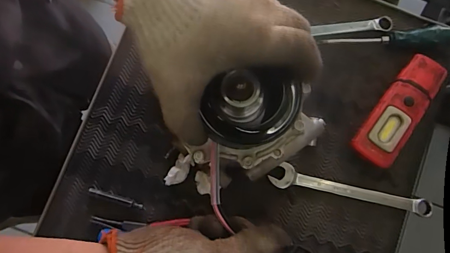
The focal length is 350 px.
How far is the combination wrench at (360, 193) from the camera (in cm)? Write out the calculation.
Edge pixels: (267, 175), (432, 208)
Real size across the line of sight ~ 22.6 cm
Size in the image = sqrt((432 - 267)**2 + (208 - 175)**2) = 168 px
Distance from the camera = focal length * real size / size in the image = 350 * 22.6 / 168 = 47.1 cm
